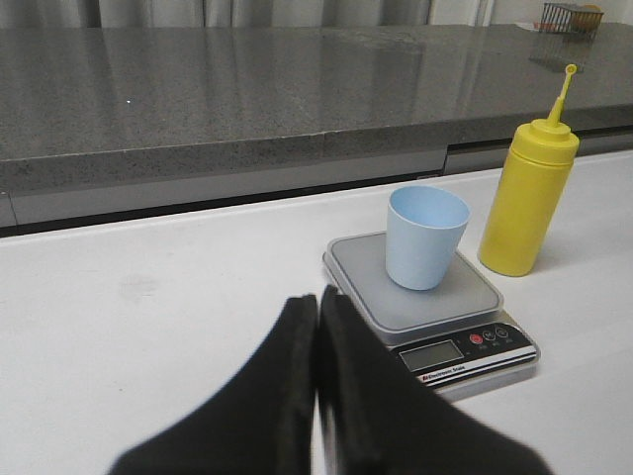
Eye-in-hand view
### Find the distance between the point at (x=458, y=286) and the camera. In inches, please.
19

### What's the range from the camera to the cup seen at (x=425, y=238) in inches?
17

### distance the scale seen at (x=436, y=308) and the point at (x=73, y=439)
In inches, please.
13

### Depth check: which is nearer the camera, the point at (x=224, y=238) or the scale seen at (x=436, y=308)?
scale seen at (x=436, y=308)

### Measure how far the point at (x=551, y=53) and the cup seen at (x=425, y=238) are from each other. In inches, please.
35

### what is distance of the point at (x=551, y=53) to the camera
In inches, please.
43

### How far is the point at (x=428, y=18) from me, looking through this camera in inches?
51

